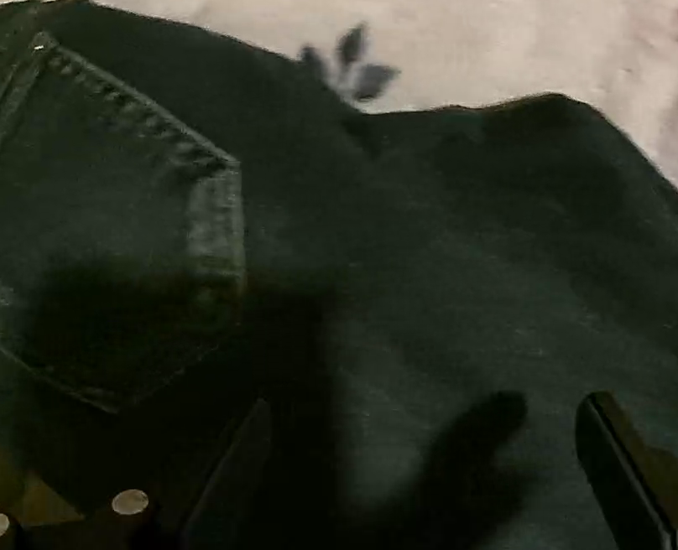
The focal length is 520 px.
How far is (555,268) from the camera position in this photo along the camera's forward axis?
153 millimetres

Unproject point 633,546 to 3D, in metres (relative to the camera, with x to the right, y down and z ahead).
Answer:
(0.052, 0.051, 0.073)

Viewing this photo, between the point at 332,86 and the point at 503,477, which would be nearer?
the point at 503,477

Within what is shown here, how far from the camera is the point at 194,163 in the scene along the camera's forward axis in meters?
0.162

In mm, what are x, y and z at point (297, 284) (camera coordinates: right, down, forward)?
(-13, 3, 157)

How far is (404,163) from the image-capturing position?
165 millimetres

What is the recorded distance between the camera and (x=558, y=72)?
0.562 feet

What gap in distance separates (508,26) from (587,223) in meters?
0.084

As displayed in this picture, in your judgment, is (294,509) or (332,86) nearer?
(294,509)

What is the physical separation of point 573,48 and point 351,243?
11.7 cm

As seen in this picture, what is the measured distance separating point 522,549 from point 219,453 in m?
0.102

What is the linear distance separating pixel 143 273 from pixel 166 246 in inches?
0.45

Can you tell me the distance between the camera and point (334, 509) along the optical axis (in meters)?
0.145

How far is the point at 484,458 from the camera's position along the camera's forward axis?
14.3 centimetres

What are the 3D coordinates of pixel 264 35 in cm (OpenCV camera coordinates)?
(-3.2, -9.3, 18.5)

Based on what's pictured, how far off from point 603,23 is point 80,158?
0.205m

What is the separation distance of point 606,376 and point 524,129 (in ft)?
0.293

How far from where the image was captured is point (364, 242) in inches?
6.21

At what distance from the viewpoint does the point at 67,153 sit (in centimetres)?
16.2

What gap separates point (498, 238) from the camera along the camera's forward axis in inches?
6.15
